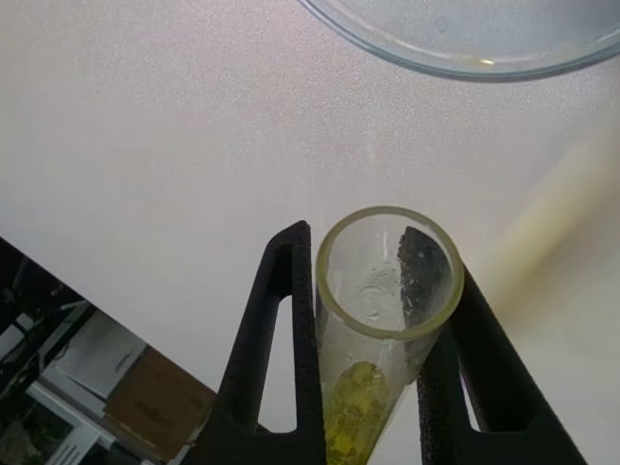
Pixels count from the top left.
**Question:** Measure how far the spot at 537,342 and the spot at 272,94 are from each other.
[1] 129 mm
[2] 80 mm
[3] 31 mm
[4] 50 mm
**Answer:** 1

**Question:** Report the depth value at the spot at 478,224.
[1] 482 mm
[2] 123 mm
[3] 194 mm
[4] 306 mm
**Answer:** 3

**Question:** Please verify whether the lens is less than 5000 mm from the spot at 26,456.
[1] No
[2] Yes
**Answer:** 2

